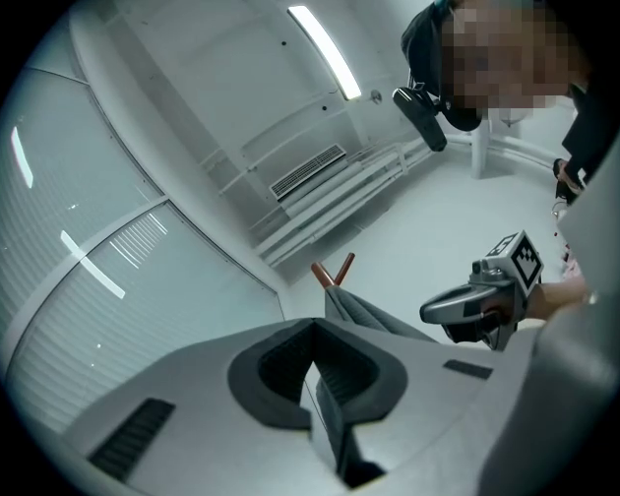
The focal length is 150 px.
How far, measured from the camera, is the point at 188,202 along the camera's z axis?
31.29 inches

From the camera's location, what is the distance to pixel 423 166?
1782mm

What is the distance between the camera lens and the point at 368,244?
1.453m

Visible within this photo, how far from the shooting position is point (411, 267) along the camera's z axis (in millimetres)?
1083

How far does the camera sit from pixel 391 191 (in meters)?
1.806

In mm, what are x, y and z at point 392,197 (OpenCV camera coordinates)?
(1066, -659, 1726)

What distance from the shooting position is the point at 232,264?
94.0cm

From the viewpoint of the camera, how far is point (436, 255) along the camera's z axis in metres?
1.022

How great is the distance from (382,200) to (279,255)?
146.6 centimetres

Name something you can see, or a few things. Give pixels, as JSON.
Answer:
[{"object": "garment", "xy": [365, 316]}]

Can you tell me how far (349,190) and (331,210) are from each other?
1.041 feet

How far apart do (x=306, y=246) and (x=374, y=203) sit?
1062mm

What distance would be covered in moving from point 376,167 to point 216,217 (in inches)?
64.71

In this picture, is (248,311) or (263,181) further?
(263,181)

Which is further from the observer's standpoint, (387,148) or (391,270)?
(387,148)

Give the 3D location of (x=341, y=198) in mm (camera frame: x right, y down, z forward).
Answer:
(339, -529, 1507)

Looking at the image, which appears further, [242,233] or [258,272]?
[242,233]

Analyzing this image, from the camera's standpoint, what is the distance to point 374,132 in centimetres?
173.1
